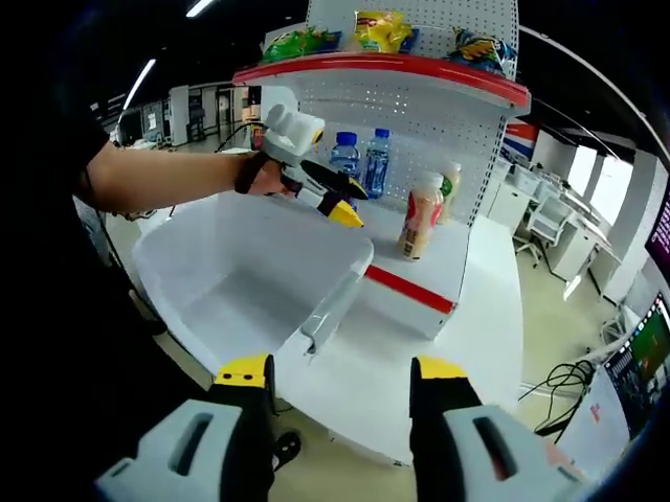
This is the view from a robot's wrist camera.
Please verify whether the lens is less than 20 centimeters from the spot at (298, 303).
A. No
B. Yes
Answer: A
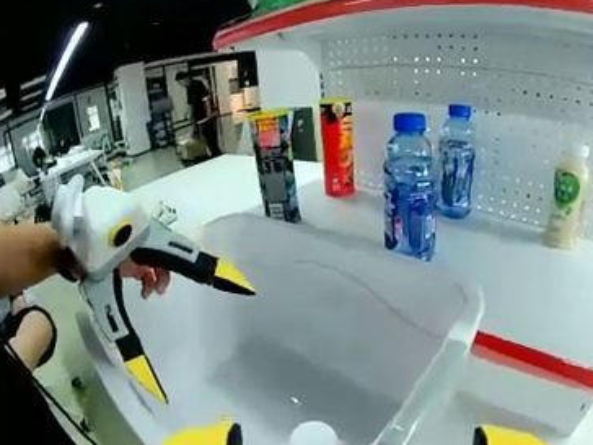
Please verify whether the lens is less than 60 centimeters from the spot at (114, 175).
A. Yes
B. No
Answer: B
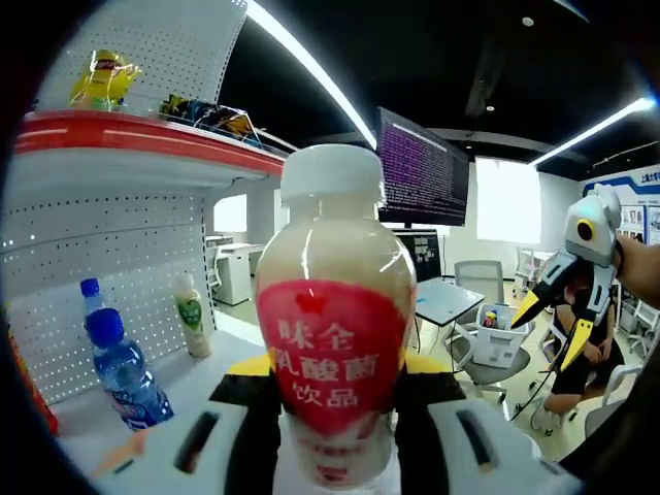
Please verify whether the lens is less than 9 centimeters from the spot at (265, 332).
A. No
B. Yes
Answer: B
